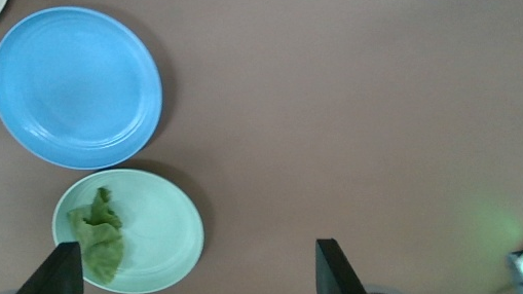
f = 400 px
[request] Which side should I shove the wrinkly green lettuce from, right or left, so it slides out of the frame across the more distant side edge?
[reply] left
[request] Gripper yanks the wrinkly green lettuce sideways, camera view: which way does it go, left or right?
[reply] right
